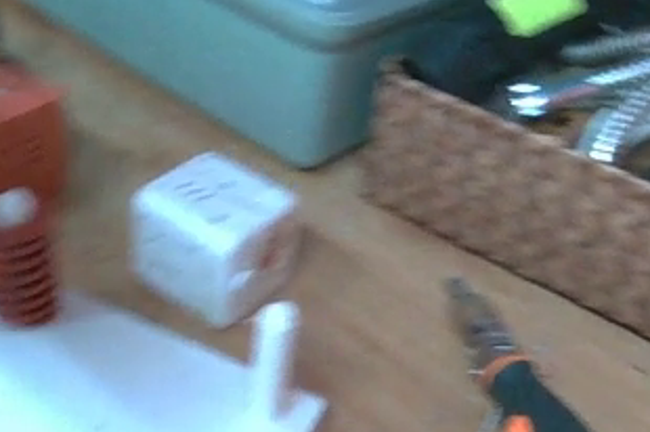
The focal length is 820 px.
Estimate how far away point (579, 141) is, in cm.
43.2
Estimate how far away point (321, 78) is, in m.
0.449
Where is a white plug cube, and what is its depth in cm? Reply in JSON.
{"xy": [208, 231], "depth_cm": 36.1}
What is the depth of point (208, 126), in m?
0.524
